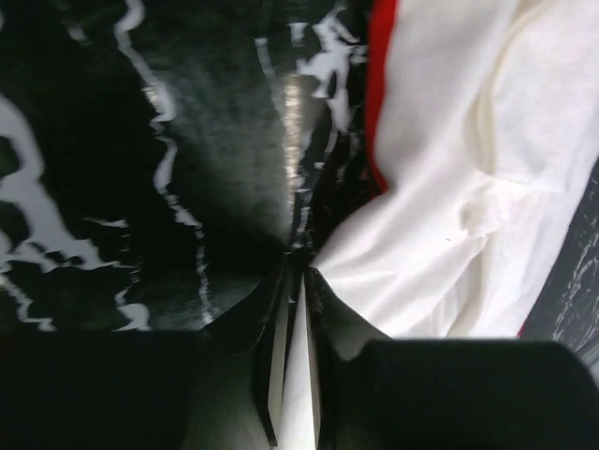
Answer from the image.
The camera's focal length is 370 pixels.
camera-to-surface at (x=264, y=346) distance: 94 mm.
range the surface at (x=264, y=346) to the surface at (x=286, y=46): 90 mm.
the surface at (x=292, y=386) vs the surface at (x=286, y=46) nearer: The surface at (x=286, y=46).
